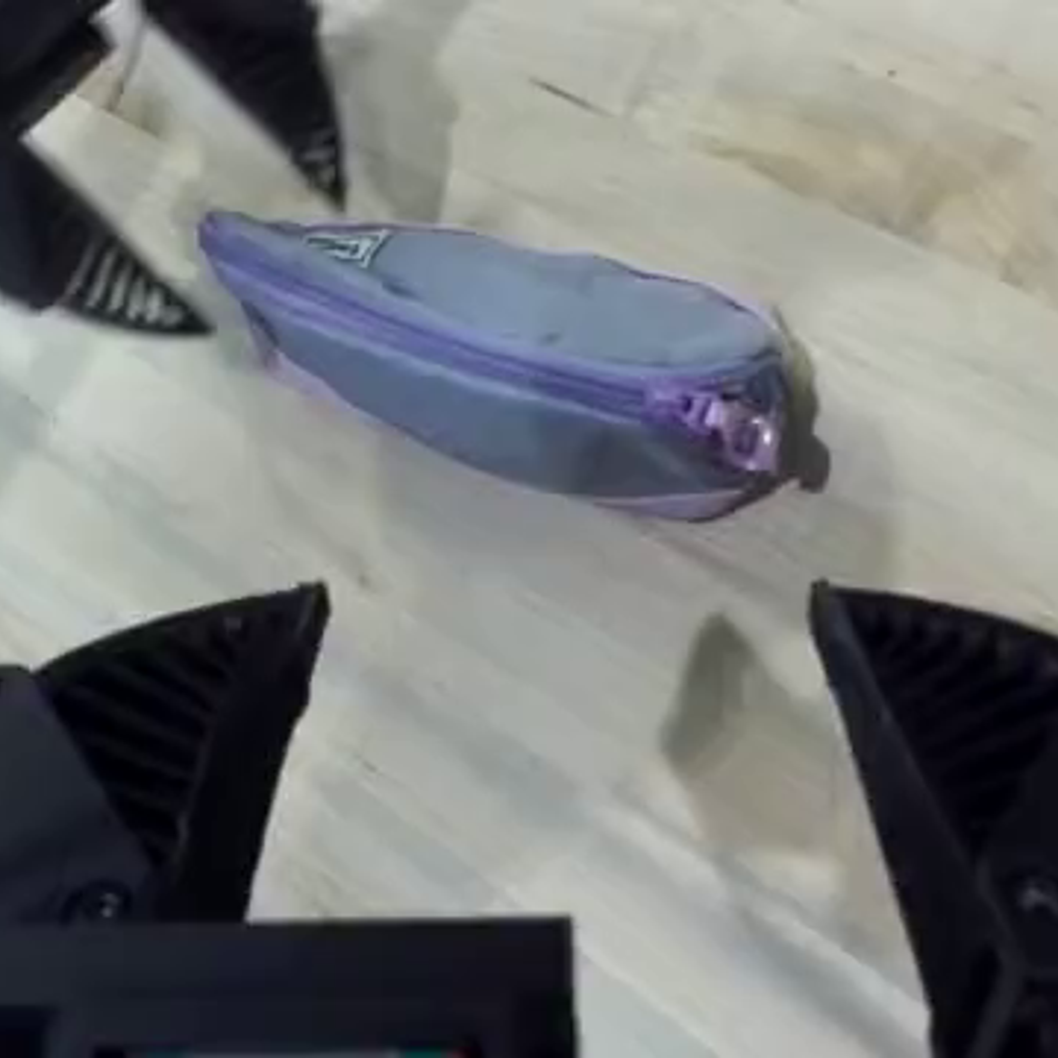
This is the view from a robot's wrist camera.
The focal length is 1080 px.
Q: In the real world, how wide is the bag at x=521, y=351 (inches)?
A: 3.1 in.
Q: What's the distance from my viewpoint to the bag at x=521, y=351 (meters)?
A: 0.319 m.
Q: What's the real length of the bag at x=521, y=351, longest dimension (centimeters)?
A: 21.0 cm.
